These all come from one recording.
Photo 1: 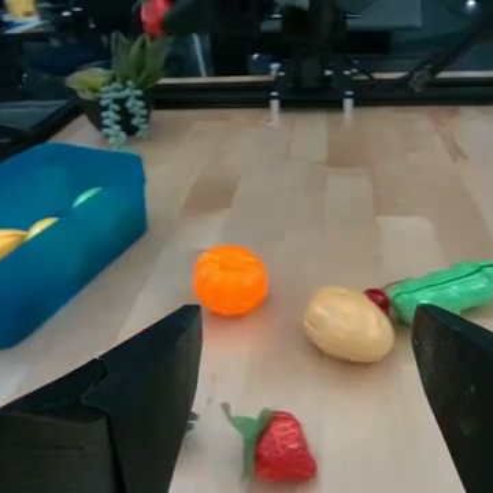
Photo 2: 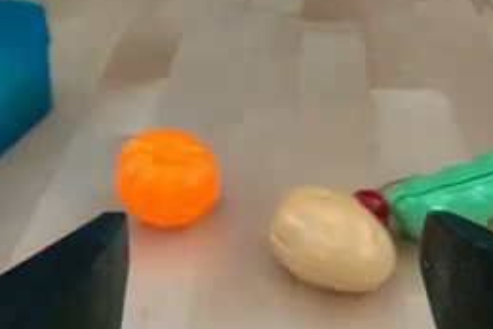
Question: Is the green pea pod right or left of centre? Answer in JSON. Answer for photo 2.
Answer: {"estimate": "right"}

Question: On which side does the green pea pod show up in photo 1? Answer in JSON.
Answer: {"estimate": "right"}

